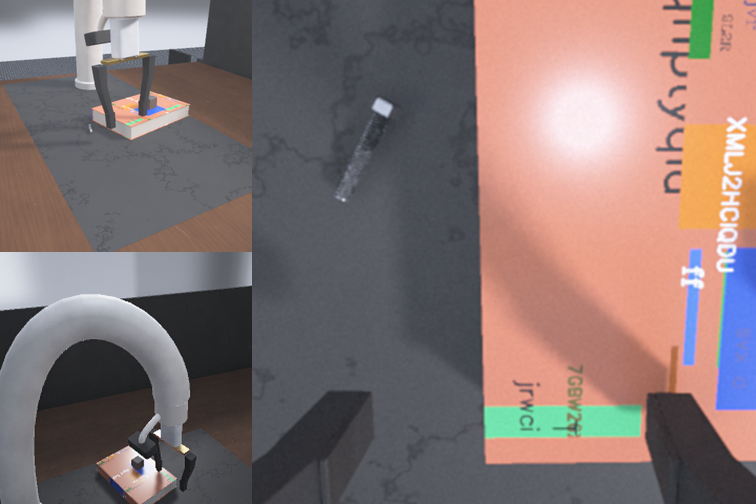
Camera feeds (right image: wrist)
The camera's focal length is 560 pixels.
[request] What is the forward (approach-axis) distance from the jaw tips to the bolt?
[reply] Approx. 0.023 m.
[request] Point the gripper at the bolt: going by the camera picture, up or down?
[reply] Up.
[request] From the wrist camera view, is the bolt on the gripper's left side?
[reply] Yes.
